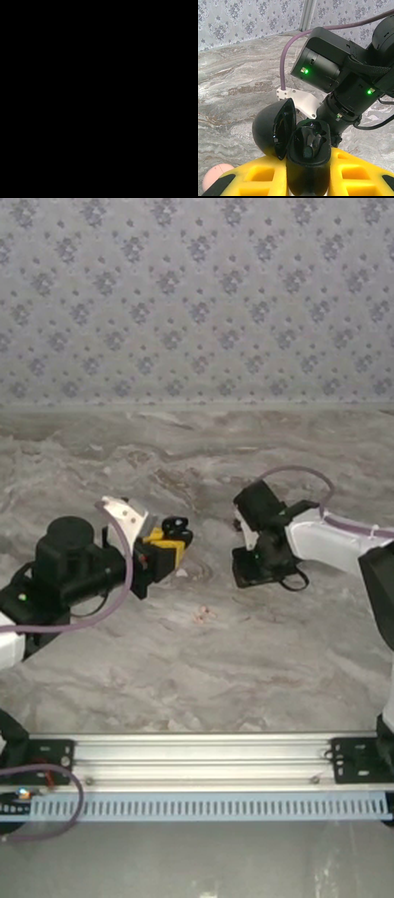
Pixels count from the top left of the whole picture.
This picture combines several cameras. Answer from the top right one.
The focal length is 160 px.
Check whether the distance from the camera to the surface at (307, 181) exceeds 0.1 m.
nope
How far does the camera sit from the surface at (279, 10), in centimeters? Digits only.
66.3
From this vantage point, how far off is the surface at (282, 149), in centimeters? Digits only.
7.6
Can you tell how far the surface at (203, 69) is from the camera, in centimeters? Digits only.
45.0
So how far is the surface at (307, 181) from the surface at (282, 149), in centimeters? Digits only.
1.8
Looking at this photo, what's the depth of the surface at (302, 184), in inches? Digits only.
2.7
